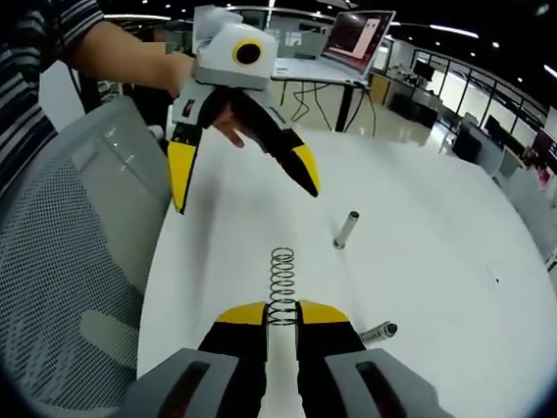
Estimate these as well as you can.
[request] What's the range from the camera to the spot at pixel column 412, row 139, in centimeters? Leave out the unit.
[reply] 281.6
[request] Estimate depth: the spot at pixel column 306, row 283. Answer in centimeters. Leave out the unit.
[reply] 21.7
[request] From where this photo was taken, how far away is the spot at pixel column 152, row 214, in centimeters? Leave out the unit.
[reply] 26.2
